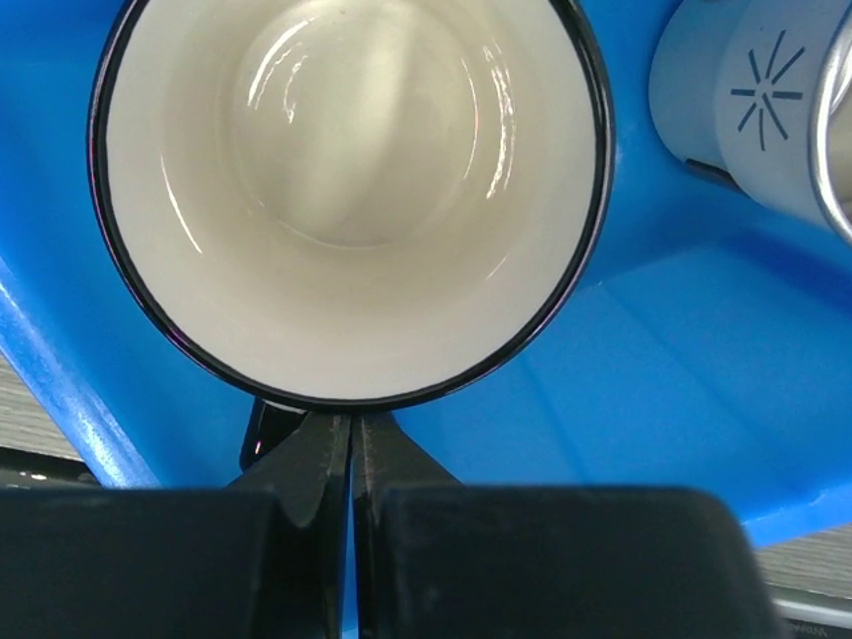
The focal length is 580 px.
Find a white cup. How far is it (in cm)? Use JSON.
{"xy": [349, 200], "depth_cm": 12.8}
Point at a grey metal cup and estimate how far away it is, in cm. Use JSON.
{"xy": [795, 120], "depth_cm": 11.9}
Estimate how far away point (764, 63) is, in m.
0.127
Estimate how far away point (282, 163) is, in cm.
12.7
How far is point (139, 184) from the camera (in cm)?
10.0
